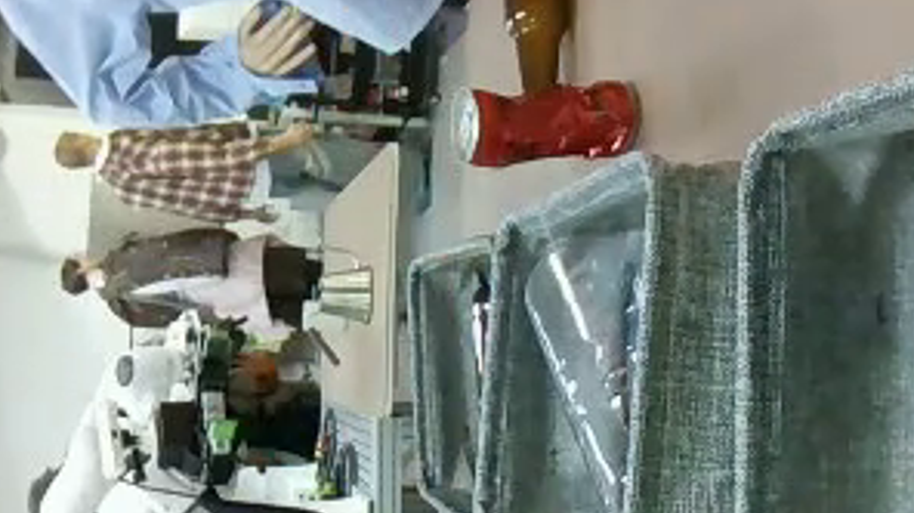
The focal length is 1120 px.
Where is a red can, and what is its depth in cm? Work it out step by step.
Pixel: (591, 122)
Edges: (455, 130), (636, 118)
Size in the image = √((636 − 455)² + (130 − 118)²) = 181 px
Physical size ≈ 12.5 cm
Depth = focal length × physical size / size in the image = 1120 × 12.5 / 181 = 77.3 cm
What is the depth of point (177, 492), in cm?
109.9
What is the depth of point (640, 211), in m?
0.62
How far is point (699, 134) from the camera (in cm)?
66.8
